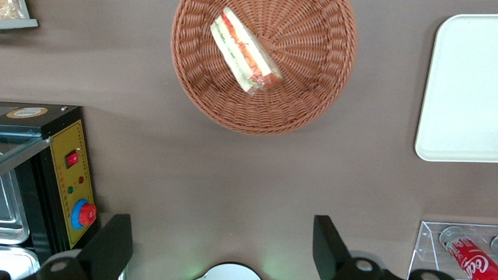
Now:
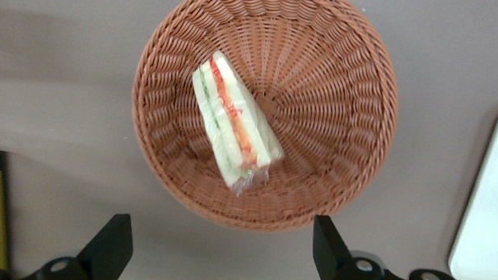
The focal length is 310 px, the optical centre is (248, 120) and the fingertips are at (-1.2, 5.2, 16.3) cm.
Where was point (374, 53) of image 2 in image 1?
out of view
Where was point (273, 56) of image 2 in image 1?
[265, 6]
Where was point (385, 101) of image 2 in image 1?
[347, 26]
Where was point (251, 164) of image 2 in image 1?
[258, 75]
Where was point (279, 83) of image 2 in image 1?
[272, 25]
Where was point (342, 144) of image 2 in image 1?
[324, 65]
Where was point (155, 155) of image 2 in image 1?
[191, 88]
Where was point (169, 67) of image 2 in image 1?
[193, 24]
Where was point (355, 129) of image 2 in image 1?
[331, 52]
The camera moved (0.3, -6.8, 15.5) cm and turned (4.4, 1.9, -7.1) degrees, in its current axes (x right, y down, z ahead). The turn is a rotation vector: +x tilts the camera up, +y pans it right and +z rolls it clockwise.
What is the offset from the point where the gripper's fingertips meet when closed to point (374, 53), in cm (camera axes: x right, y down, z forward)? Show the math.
Same point in image 1: out of view, so can't triangulate
Depth by eye: about 31.3 cm
Right of the camera: about 12.9 cm
Down from the camera: about -6.9 cm
From the fingertips = (right, down, depth) - fingertips = (12.9, -6.9, 31.3) - (-1.2, 5.2, 16.3) = (14.1, -12.1, 15.0) cm
Between the fingers? no
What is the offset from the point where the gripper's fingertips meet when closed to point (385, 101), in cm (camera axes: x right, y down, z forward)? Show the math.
Same point in image 1: (347, 26)
Lens distortion: small
With the camera's turn undone = (347, 26) rotated by (-4.4, -1.9, 7.1) degrees = (343, 64)
Disparity in x = 343 - 385 = -42 px
Pixels from centre = 343 - 248 = 95 px
Depth = (focal length * move right - pixels from centre * move ahead) / disparity = (310 * 0.3 - 95 * 15.5) / (-42) = (93 - 1472.5) / (-42) = -1379.5 / (-42) = 32.8 cm
Right of the camera = (x - centre x) * depth / focal length = (385 - 248) * 32.8 / 310 = 14.5 cm
Down from the camera = (y - centre y) * depth / focal length = (101 - 120) * 32.8 / 310 = -2.0 cm
From the fingertips = (right, down, depth) - fingertips = (14.5, -2.0, 32.8) - (-1.2, 5.2, 16.3) = (15.7, -7.2, 16.5) cm
Between the fingers? no
